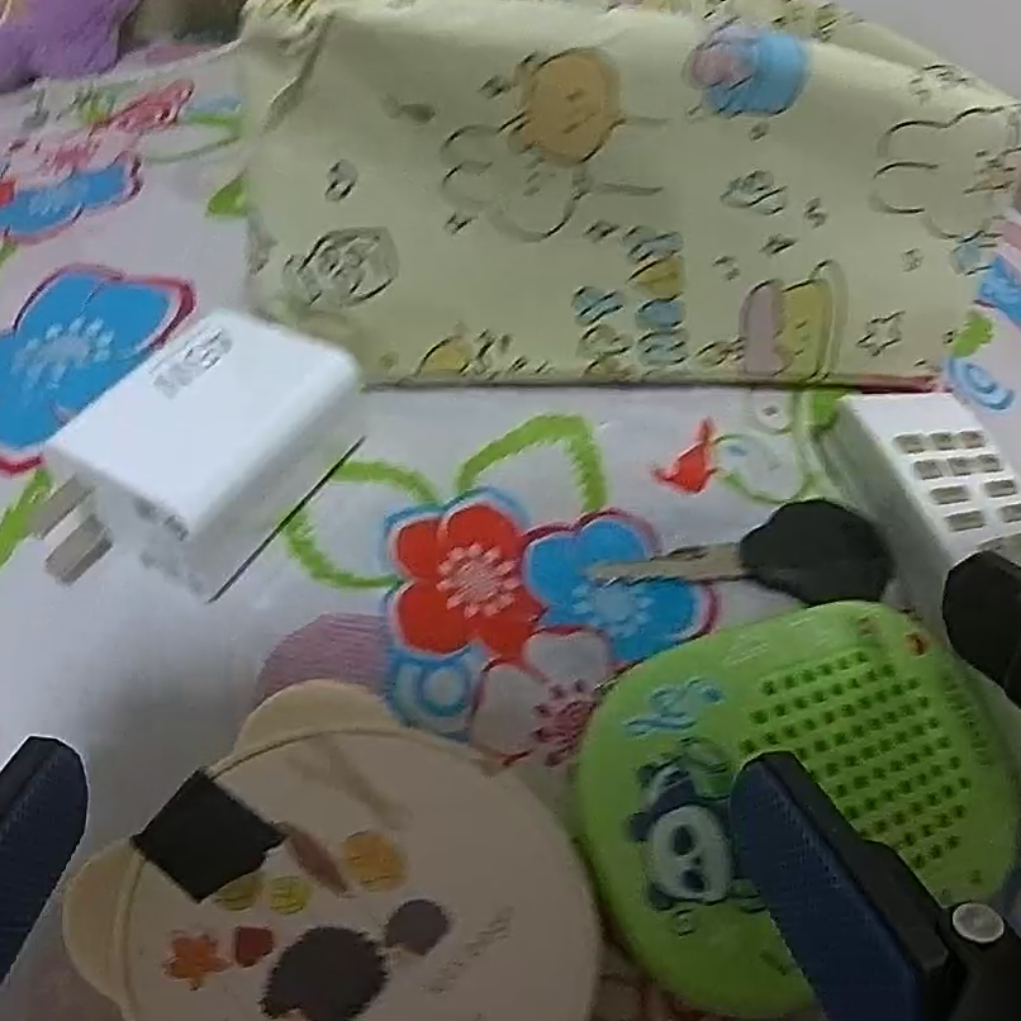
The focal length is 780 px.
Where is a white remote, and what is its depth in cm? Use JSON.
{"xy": [948, 485], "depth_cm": 15.2}
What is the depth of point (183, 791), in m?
0.119
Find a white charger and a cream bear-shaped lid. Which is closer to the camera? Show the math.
White charger: pixel (205, 435), depth ≈ 15.2 cm
Cream bear-shaped lid: pixel (346, 941), depth ≈ 10.4 cm
Comparison: 10.4 < 15.2
Closer: cream bear-shaped lid
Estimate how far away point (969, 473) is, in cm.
15.6
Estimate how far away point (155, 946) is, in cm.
10.2
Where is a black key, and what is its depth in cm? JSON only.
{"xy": [801, 556], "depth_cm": 16.0}
